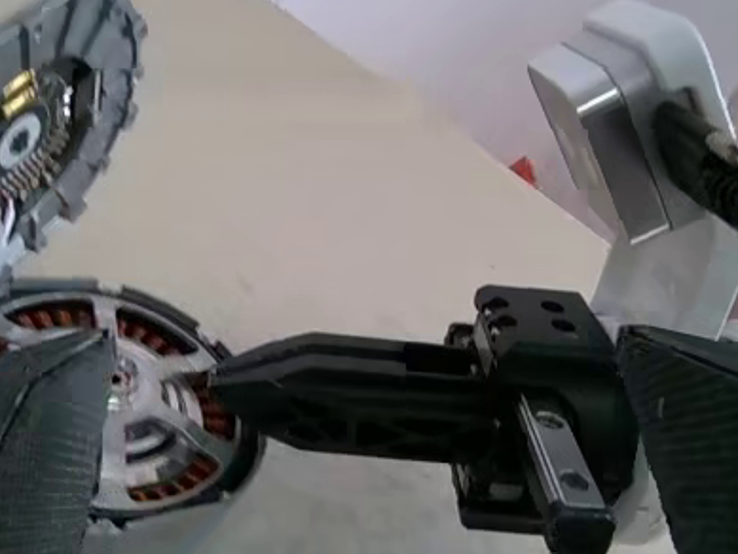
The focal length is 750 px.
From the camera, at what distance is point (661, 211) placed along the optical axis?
0.555ft

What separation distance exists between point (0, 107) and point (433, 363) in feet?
0.401

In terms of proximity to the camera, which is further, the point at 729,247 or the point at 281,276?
the point at 281,276

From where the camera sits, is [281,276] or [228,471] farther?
[281,276]

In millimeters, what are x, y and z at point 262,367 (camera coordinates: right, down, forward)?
(-27, 23, 189)

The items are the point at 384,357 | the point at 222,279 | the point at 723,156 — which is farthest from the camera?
the point at 222,279

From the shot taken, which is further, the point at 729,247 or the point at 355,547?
the point at 355,547

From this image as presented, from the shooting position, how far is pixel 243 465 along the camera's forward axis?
193mm

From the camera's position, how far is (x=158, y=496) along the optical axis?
17.4cm

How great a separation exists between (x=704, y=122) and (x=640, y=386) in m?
0.073

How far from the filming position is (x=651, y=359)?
3.94 inches

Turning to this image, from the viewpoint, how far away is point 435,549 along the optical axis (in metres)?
0.249

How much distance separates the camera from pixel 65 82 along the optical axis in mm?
182

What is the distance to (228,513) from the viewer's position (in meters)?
0.218

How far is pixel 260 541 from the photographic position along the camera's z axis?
216 mm

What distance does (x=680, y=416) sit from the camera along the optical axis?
9.3 centimetres

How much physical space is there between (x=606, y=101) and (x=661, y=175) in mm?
21

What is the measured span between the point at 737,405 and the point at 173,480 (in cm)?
13.7

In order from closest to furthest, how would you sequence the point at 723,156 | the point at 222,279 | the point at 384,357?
the point at 723,156 → the point at 384,357 → the point at 222,279

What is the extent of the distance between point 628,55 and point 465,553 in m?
0.170

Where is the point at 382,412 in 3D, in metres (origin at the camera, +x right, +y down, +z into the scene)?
(0.003, 0.033, 0.184)

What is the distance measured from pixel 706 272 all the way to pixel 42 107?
159 mm

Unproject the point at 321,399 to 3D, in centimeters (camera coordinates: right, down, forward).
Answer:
(-1.2, 3.0, 18.3)
